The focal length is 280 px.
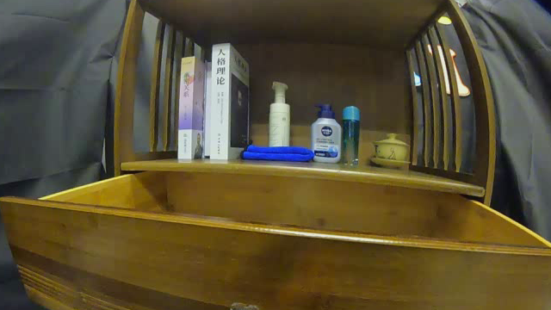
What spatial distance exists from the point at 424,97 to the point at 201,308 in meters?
0.646

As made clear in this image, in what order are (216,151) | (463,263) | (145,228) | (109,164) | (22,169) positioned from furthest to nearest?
(109,164), (22,169), (216,151), (145,228), (463,263)

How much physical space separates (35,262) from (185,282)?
0.165m

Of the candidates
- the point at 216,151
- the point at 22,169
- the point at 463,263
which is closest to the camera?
the point at 463,263

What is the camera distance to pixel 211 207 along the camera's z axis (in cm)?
46.4

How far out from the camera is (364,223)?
0.422 meters

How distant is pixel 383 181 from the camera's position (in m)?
0.337

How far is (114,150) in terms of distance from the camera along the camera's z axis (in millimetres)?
403

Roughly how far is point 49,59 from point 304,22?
2.857 ft

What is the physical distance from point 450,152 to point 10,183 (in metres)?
1.122

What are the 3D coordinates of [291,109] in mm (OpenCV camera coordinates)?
(43, -134, 718)

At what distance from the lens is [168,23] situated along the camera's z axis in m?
0.544

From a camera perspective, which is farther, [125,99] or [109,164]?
[109,164]

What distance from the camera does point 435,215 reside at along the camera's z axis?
15.87 inches

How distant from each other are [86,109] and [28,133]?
242 mm

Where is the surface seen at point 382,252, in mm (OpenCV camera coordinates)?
(55, 51, 125)

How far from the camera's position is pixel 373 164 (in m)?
0.631

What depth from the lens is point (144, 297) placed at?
0.489 ft

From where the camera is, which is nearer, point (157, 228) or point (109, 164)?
point (157, 228)

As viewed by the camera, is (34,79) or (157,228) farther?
(34,79)

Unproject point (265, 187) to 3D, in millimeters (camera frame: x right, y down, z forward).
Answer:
(-16, 58, 445)

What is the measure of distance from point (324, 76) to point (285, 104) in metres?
0.178

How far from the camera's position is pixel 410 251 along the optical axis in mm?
123
